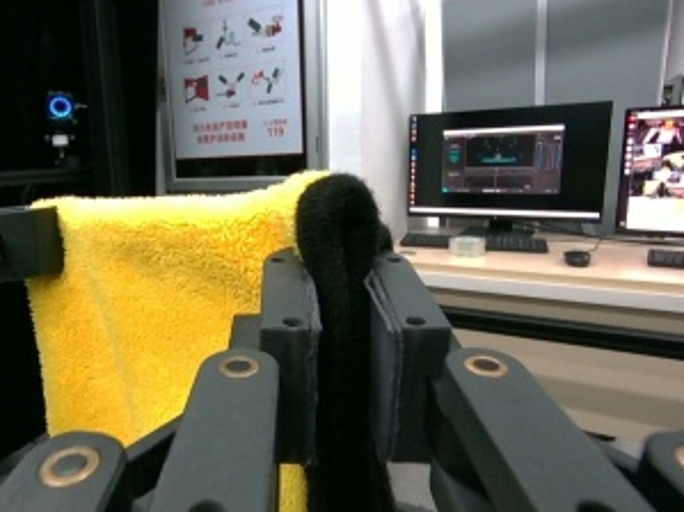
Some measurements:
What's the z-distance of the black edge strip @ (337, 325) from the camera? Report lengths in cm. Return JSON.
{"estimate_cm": 9.0}

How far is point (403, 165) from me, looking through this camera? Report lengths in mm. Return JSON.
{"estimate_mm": 1779}

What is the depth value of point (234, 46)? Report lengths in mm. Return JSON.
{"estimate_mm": 1509}

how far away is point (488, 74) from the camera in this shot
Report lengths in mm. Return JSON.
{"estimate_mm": 1860}

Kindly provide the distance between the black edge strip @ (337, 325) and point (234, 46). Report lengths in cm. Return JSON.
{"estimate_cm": 160.2}

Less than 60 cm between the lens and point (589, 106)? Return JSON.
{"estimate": false}

